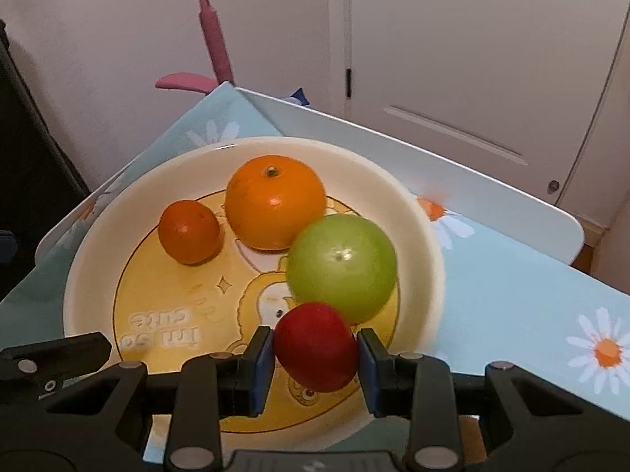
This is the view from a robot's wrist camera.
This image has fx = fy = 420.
the depth move for the red fruit at pixel x=315, y=355 to reach the plate at pixel x=84, y=281, relative to the camera, is farther
The displacement taking the green apple at pixel x=342, y=268 to the plate at pixel x=84, y=281, expressed in the camera's left/right, up/down and forward/back, is 13.9 centimetres to the left, 1.0 centimetres down and 2.9 centimetres forward.
Since the red fruit at pixel x=315, y=355 won't move, the plate at pixel x=84, y=281 must go to the right in the image to meet it.
